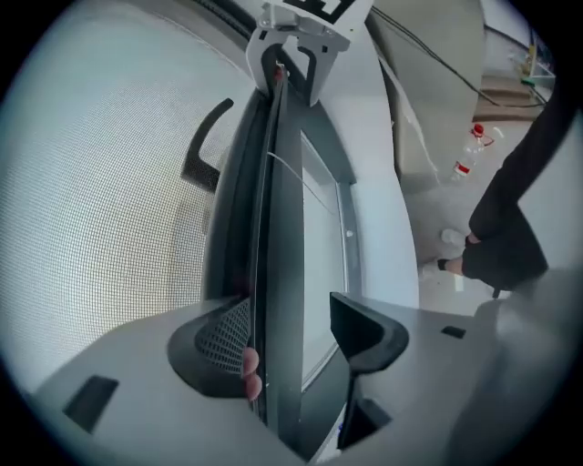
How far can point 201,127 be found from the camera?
4.62 inches

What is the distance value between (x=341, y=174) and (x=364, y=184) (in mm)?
186

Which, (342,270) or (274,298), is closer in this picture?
(274,298)

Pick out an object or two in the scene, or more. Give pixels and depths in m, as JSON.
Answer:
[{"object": "bar", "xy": [280, 228], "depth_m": 0.120}]

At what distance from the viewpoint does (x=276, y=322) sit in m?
0.102

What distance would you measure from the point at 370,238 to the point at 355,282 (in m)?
0.258

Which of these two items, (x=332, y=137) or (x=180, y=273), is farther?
(x=332, y=137)

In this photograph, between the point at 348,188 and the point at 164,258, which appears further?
the point at 348,188

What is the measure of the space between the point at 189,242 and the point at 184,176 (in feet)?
0.226

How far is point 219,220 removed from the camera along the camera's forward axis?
0.101 m

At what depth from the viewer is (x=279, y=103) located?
15.5 cm

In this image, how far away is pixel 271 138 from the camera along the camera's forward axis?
5.33 inches

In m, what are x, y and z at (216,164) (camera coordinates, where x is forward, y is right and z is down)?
(0.137, -0.086, -0.076)

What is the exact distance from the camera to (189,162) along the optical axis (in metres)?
0.111

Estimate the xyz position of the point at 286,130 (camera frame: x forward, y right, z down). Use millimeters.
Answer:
(137, -6, -115)

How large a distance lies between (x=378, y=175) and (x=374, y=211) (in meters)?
0.251

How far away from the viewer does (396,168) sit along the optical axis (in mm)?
663

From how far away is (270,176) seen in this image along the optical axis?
0.443 ft
